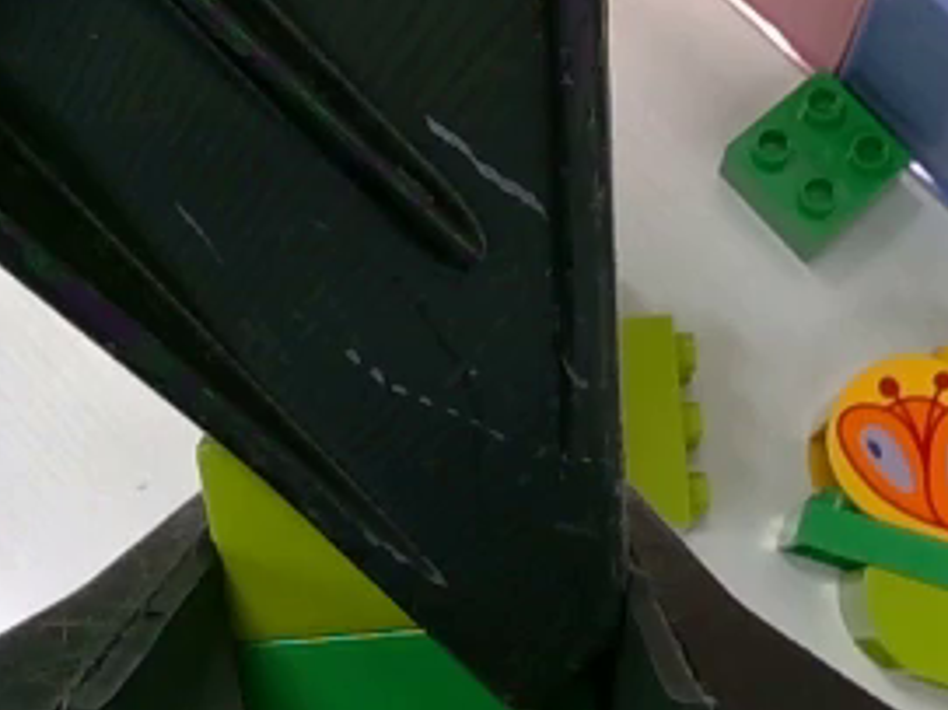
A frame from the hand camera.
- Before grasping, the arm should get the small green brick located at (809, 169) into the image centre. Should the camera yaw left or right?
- Right
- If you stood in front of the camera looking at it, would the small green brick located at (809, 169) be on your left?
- Yes
